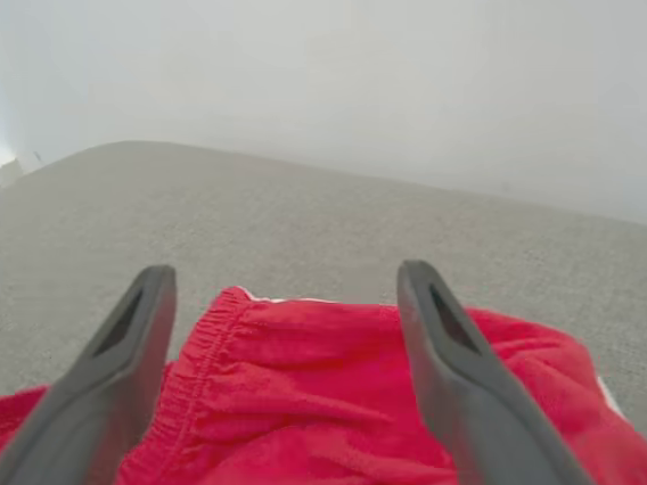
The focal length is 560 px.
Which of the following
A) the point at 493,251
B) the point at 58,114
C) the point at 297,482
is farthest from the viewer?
the point at 58,114

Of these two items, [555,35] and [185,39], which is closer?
[555,35]

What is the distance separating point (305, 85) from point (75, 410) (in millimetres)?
605

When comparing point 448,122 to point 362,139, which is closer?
point 448,122

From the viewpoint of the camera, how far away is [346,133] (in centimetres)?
64.2

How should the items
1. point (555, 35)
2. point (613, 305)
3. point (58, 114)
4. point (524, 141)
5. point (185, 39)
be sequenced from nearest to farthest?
point (613, 305)
point (555, 35)
point (524, 141)
point (185, 39)
point (58, 114)

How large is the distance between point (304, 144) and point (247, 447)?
514 millimetres

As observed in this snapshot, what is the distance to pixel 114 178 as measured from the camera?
552 millimetres

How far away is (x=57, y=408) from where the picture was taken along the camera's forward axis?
0.073 m

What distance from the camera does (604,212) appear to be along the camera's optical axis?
0.517 m

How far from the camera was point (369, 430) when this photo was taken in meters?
0.207

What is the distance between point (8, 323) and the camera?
1.157ft

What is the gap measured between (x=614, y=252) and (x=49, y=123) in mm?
1000

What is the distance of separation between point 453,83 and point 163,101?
445 mm

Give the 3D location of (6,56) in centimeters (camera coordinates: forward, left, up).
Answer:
(99.1, 57.4, 33.8)

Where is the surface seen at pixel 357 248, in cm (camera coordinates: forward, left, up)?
(35.1, -2.1, -0.3)

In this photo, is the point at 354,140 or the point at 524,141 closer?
the point at 524,141

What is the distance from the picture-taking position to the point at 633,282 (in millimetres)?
284

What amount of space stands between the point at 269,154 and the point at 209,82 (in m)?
0.122

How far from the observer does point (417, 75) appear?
558 mm

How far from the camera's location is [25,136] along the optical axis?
109.3 cm

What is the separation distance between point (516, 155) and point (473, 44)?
110 mm

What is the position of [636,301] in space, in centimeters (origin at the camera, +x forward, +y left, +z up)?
(27.1, -15.1, -2.8)
